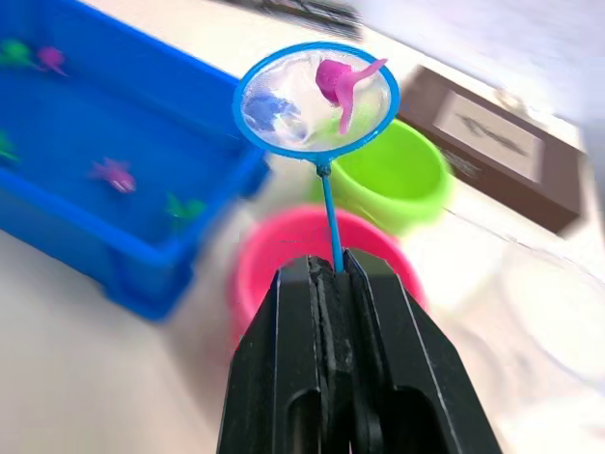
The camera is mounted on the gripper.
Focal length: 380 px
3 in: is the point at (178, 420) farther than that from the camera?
Yep.

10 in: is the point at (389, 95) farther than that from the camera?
Nope.

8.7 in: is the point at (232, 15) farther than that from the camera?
Yep.

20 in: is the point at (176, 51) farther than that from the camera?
Nope.

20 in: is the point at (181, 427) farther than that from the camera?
Nope.

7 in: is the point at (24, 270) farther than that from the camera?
Yep.

